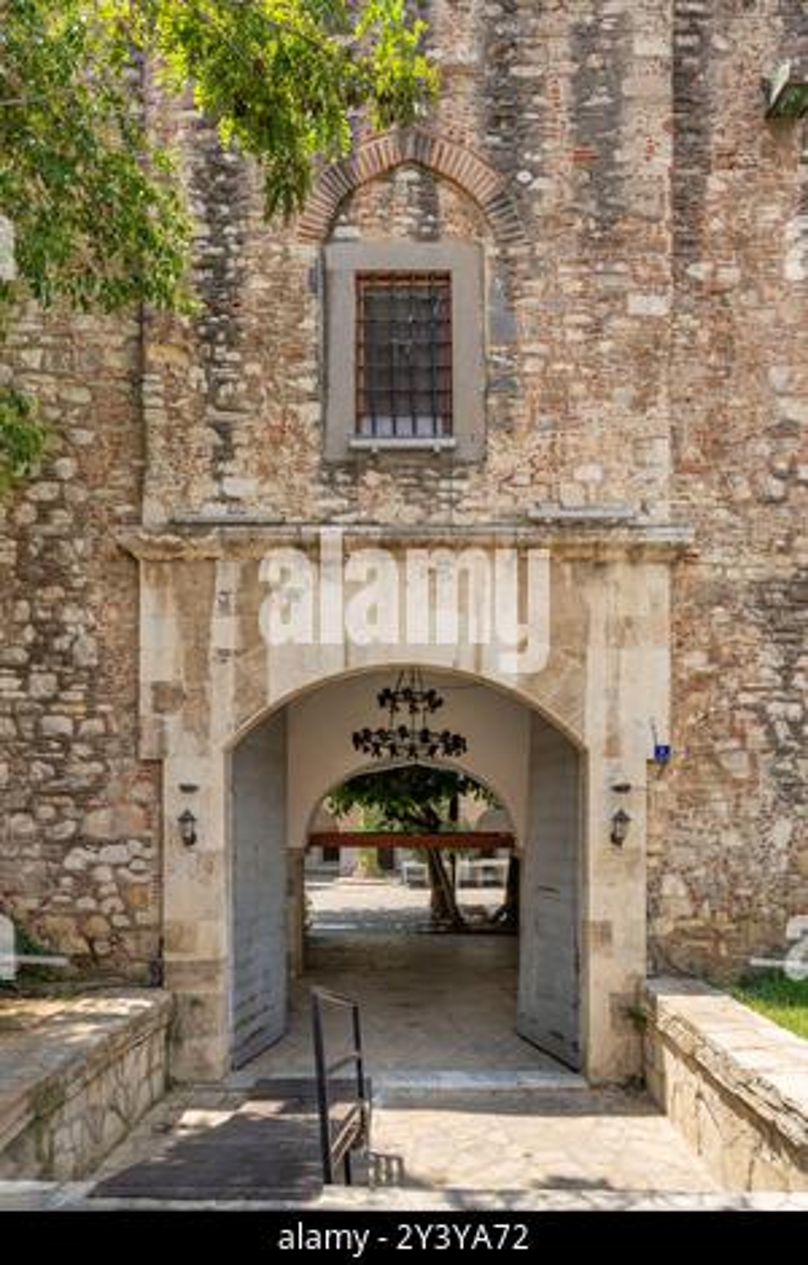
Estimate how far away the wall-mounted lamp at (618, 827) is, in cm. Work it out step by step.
Edge pixels: (623, 808), (615, 847)
Physical size ≈ 26.3 cm
Size in the image = sqrt((623 - 615)^2 + (847 - 808)^2) = 40 px
Focal length ≈ 1080 px
Depth = focal length * physical size / size in the image = 1080 * 26.3 / 40 = 710.1 cm
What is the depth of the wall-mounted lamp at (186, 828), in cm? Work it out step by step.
Edge pixels: (187, 807), (189, 848)
Physical size ≈ 27.3 cm
Size in the image = sqrt((189 - 187)^2 + (848 - 807)^2) = 41 px
Depth = focal length * physical size / size in the image = 1080 * 27.3 / 41 = 719.1 cm
